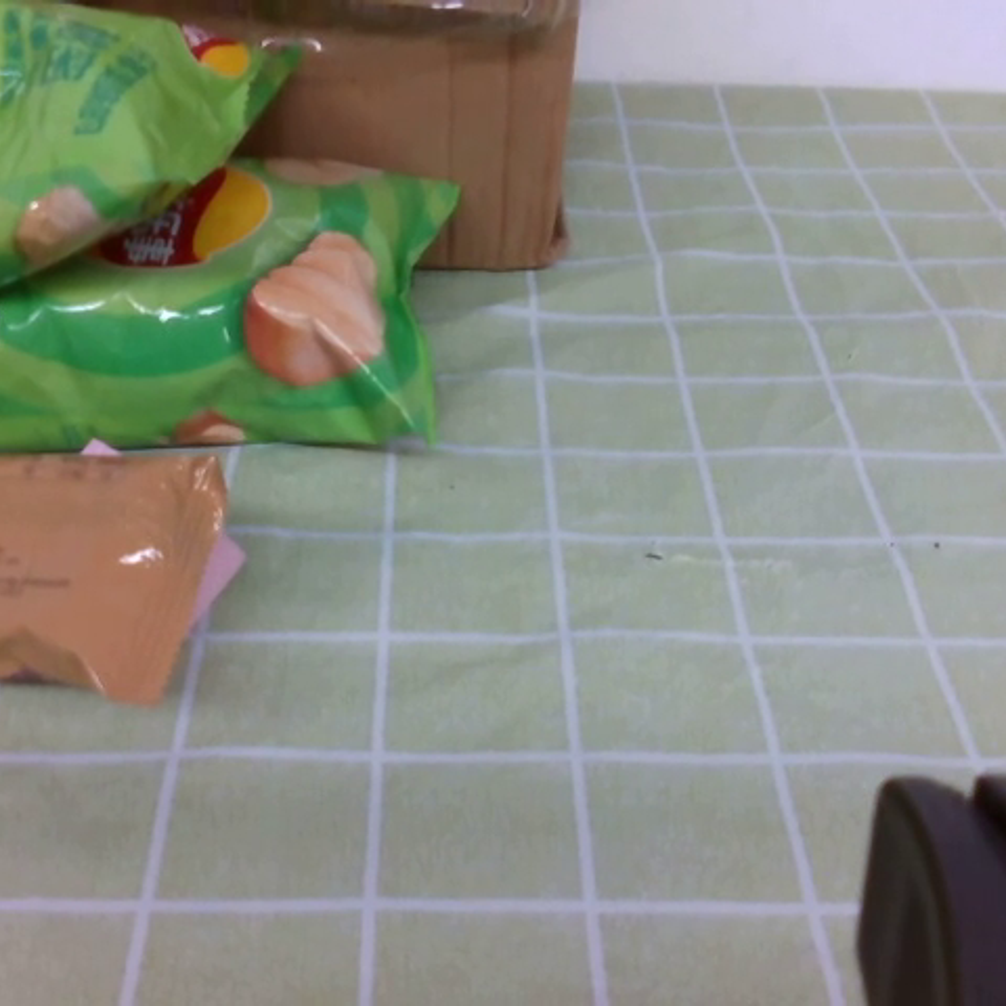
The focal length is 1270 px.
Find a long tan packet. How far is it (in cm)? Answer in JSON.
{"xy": [49, 566], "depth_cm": 28.9}
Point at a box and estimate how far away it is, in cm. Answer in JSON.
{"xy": [457, 105], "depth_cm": 42.7}
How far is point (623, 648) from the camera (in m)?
0.339
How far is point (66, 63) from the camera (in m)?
0.333
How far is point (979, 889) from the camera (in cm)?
9.3
